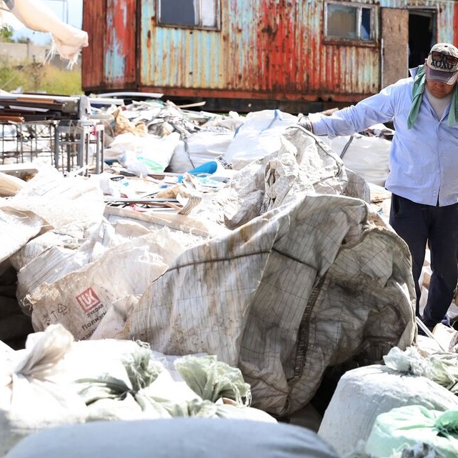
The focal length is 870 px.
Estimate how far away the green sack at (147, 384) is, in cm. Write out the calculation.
Opposite edges: (87, 415), (215, 410)
Real size: about 26.4 cm
Size in the image = sqrt((215 - 87)^2 + (415 - 410)^2) = 128 px
Distance = focal length * real size / size in the image = 870 * 26.4 / 128 = 179.4 cm
